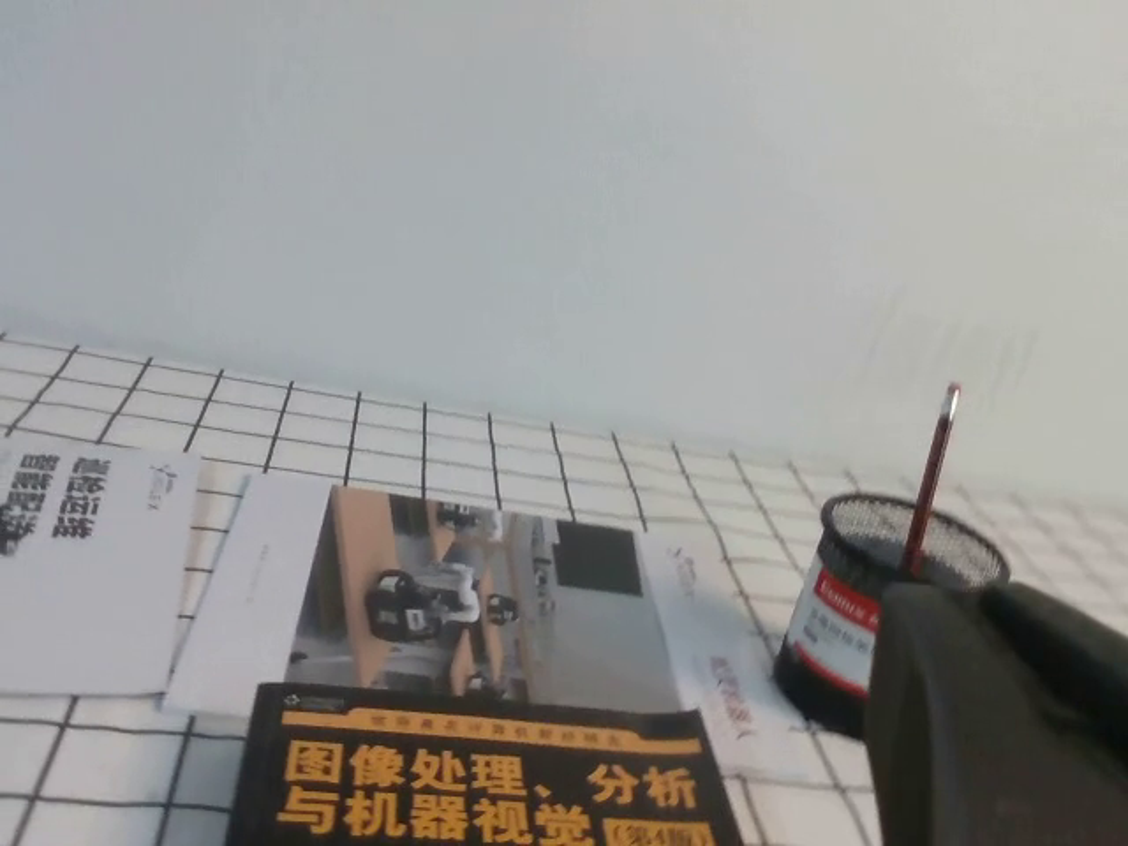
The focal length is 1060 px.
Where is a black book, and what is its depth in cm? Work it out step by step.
Position in the image: (346, 765)
Endpoints: (242, 764), (716, 764)
Apparent size = 716 - 242 = 474 px
Real size ~ 18.2 cm
Depth = focal length * real size / apparent size = 1060 * 18.2 / 474 = 40.7 cm
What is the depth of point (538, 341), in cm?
75.2
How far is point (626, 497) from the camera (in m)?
0.70
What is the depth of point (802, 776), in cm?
48.3
